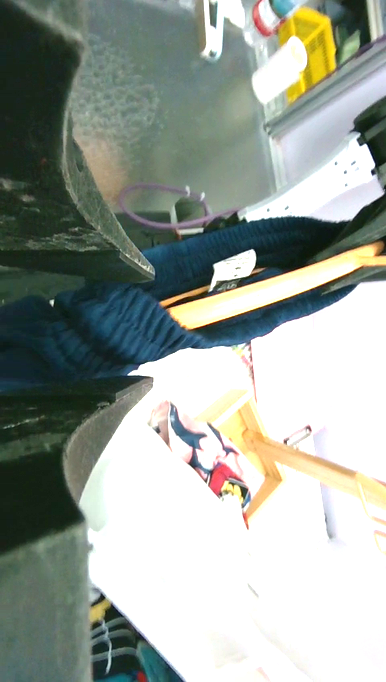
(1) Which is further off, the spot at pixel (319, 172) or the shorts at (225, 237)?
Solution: The spot at pixel (319, 172).
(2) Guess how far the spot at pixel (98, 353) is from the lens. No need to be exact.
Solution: 15 cm.
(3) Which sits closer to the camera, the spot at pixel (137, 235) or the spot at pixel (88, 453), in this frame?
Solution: The spot at pixel (88, 453).
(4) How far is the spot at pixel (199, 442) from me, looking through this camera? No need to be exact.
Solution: 57 cm.
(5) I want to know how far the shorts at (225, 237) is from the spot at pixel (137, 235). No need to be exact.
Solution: 35 cm.
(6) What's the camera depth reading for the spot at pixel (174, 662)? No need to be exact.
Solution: 24 cm.
